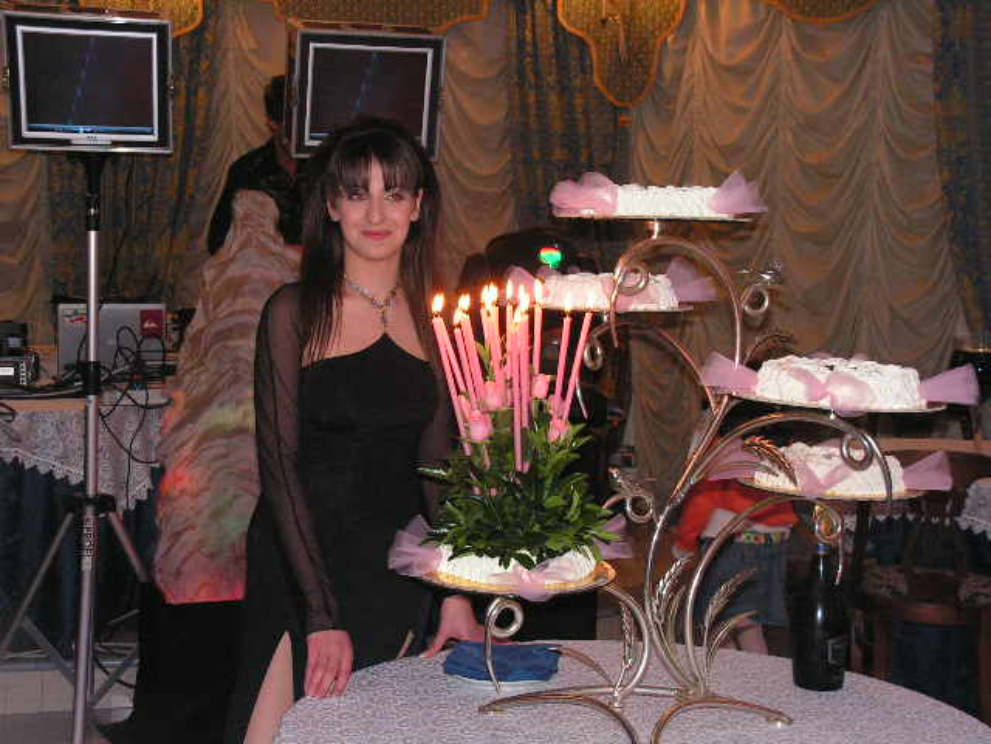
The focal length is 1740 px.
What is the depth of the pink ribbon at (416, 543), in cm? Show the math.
Endpoints: (416, 516), (416, 577)
Real size ≈ 10.1 cm
Size in pixels = 577 - 516 = 61 px
Distance = focal length · real size / size in pixels = 1740 · 10.1 / 61 = 288.1 cm
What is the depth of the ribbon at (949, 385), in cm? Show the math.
Endpoints: (919, 385), (978, 385)
Real size ≈ 9.1 cm
Size in pixels = 978 - 919 = 59 px
Distance = focal length · real size / size in pixels = 1740 · 9.1 / 59 = 268.4 cm
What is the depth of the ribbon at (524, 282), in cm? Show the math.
Endpoints: (507, 273), (541, 291)
Real size ≈ 7.0 cm
Size in pixels = √((541 - 507)² + (291 - 273)²) = 38 px
Distance = focal length · real size / size in pixels = 1740 · 7.0 / 38 = 320.5 cm
